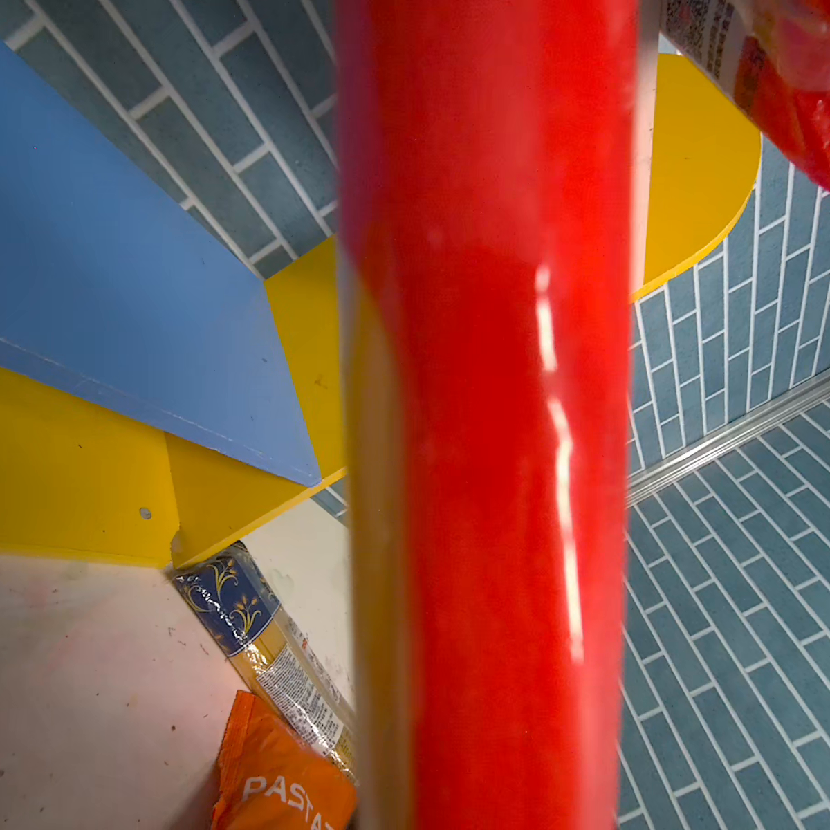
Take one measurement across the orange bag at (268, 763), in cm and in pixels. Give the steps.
Actual span ≈ 9.3 cm
Opposite edges: (218, 759), (340, 770)
Apparent span = √((340 - 218)² + (770 - 759)²) = 122 px
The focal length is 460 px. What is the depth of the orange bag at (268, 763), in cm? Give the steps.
Distance from the camera = focal length × actual span / apparent span = 460 × 9.3 / 122 = 35.1 cm
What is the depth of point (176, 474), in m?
0.398
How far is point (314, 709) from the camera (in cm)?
40.0
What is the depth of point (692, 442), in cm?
86.0
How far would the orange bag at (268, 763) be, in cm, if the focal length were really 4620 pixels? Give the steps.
Distance from the camera = focal length × actual span / apparent span = 4620 × 9.3 / 122 = 352.2 cm
